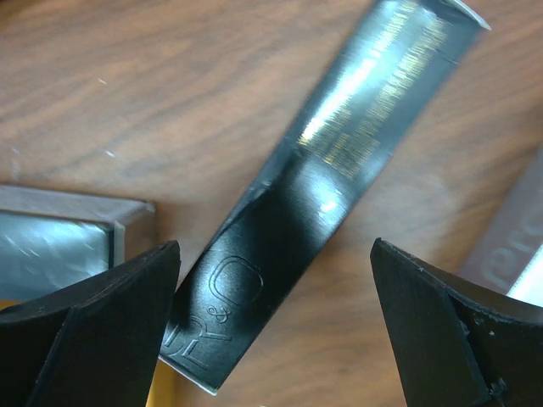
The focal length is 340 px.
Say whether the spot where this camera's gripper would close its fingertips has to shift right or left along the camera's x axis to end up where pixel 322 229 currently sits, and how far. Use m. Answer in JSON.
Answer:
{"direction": "right", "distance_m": 0.020}

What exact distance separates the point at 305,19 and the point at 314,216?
0.100 metres

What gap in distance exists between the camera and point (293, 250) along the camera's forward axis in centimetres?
14.5

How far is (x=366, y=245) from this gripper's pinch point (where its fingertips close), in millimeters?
60

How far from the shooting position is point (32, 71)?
17.2 centimetres

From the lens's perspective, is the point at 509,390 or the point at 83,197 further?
the point at 83,197

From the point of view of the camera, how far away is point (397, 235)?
0.182m

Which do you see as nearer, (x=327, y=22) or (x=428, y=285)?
(x=428, y=285)

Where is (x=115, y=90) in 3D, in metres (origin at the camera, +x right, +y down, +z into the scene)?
(-0.085, -0.062, 0.172)

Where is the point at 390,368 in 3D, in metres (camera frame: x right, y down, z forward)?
(0.066, 0.094, 0.195)

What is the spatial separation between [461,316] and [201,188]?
13.7 cm

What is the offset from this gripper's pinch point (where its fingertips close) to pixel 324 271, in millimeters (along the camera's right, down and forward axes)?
(27, 17, 37)

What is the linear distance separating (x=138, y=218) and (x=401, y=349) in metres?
0.125

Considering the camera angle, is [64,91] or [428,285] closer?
[428,285]

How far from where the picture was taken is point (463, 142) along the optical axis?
173mm

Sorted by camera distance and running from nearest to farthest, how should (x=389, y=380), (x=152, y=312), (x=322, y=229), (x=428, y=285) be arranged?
(x=428, y=285) < (x=152, y=312) < (x=322, y=229) < (x=389, y=380)

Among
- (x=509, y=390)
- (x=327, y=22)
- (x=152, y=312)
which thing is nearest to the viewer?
(x=509, y=390)

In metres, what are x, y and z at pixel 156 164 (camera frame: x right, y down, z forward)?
(-0.065, -0.024, 0.178)

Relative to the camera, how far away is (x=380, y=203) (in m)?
0.179

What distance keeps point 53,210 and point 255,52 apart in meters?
0.120

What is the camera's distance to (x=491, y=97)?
169 millimetres

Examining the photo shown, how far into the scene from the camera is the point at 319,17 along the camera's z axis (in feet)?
0.539

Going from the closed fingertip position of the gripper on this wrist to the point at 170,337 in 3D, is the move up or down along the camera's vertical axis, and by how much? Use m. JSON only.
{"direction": "down", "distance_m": 0.040}

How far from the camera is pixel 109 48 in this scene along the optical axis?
6.65 inches

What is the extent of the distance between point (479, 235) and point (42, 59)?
24.9 centimetres

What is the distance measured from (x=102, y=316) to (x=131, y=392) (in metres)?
0.033

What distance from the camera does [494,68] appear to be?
0.166 meters
